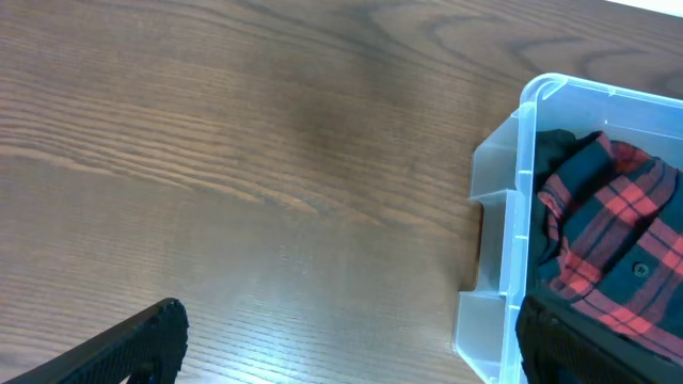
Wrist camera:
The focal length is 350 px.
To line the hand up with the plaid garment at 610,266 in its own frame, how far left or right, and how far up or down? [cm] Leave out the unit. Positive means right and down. (22.6, 11.1)
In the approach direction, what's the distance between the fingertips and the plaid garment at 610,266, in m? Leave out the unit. 0.163
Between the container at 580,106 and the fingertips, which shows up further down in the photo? the fingertips
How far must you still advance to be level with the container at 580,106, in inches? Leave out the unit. 9.3
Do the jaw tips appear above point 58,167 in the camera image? no
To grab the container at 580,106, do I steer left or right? right
